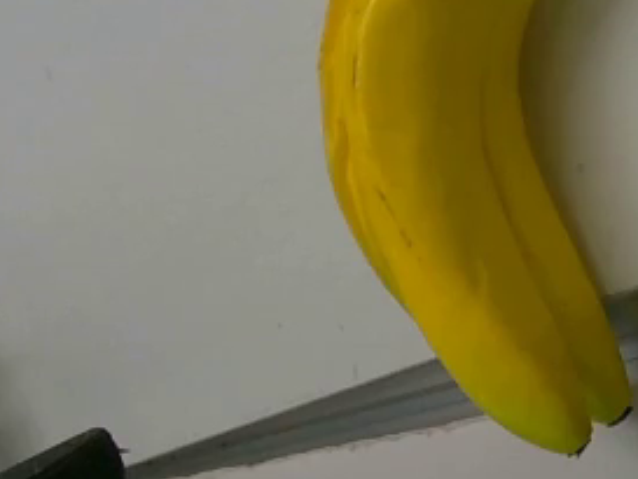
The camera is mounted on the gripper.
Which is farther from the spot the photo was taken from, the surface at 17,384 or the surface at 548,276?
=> surface at 17,384
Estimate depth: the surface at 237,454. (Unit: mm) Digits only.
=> 447
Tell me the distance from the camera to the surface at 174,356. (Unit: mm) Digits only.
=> 463
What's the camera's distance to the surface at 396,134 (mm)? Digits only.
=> 241
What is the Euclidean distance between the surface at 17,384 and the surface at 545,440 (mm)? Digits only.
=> 437
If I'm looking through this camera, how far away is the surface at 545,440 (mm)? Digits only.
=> 247
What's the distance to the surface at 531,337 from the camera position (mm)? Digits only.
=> 241
